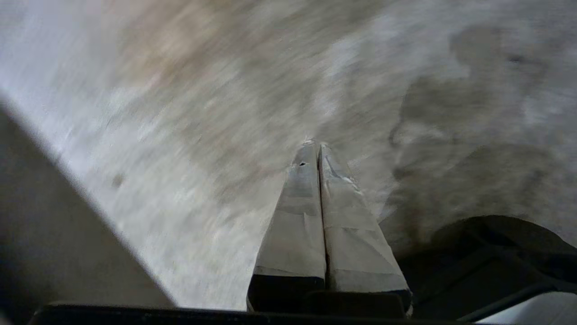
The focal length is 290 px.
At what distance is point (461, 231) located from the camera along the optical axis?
508 millimetres

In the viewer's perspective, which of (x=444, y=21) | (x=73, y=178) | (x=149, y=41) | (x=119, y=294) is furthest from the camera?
(x=119, y=294)

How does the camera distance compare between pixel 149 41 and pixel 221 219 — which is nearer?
pixel 149 41

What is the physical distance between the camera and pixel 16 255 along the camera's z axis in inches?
22.31

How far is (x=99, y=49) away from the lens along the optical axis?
18.14 inches

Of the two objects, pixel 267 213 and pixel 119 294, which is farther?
pixel 119 294

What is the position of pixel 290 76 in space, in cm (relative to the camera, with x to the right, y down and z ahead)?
(0.5, -14.1, 45.4)

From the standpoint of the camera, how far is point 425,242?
0.516m

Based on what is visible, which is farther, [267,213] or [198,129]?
[267,213]

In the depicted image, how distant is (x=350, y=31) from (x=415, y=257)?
1.295ft

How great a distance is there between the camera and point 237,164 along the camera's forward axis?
0.495 metres

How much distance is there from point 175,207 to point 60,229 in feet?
0.765

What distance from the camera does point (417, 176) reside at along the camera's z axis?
19.13 inches

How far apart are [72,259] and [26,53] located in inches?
14.72

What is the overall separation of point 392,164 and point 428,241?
16.0cm

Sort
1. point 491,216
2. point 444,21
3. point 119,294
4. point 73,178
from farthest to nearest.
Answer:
point 119,294 → point 73,178 → point 491,216 → point 444,21

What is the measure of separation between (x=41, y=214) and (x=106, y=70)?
0.306 meters

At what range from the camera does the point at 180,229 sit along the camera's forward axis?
0.533 m

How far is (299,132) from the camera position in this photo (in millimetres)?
476

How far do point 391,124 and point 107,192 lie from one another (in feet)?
1.665

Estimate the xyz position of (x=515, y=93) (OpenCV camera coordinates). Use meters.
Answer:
(0.351, -0.112, 0.445)

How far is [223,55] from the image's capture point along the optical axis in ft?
1.482

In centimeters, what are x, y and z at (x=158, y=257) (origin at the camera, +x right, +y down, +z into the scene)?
(-24.5, 17.2, 55.1)
